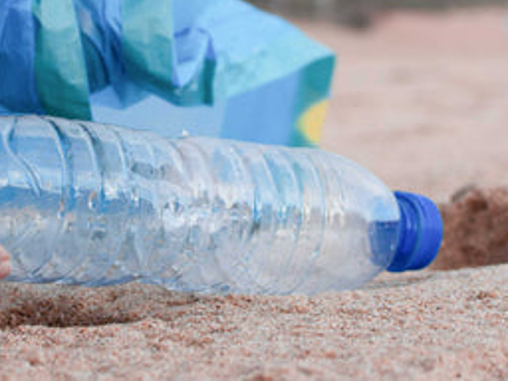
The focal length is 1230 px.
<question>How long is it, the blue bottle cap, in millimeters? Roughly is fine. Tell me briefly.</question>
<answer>close to 28 millimeters</answer>
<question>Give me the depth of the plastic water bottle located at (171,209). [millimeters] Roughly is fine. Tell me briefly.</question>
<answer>I'd say 504 millimeters.</answer>
